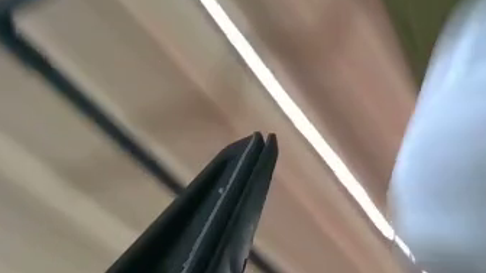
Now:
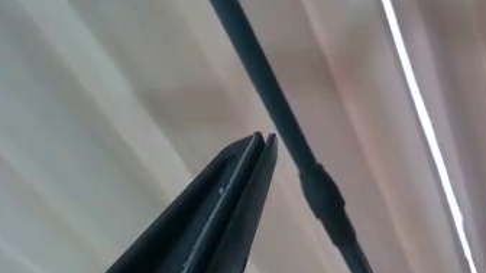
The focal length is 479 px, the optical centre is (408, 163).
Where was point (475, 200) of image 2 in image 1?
[374, 182]
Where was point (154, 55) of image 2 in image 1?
[57, 134]
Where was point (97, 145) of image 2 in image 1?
[32, 221]
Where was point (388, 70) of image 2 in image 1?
[261, 97]
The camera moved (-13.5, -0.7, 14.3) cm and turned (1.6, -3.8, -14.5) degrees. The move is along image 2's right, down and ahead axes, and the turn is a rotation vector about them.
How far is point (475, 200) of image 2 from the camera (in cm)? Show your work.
Match in image 1: (374, 182)
Lens distortion: small
Corrected for the turn = (374, 182) rotated by (-1.6, 3.8, 14.5) degrees = (400, 190)
Parallax in x = 400 - 475 = -75 px
Pixels from centre = 400 - 408 = -8 px
Depth = (focal length · move right - pixels from centre · move ahead) / parallax = (479 · (-13.5) - (-8) · 14.3) / (-75) = (-6466.5 - (-114.4)) / (-75) = -6352.1 / (-75) = 84.7 cm
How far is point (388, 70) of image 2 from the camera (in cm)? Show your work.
Match in image 1: (261, 97)
Lens distortion: small
Corrected for the turn = (261, 97) rotated by (-1.6, 3.8, 14.5) degrees = (314, 81)
Parallax in x = 314 - 388 = -74 px
Pixels from centre = 314 - 408 = -94 px
Depth = (focal length · move right - pixels from centre · move ahead) / parallax = (479 · (-13.5) - (-94) · 14.3) / (-74) = (-6466.5 - (-1344.2)) / (-74) = -5122.3 / (-74) = 69.2 cm
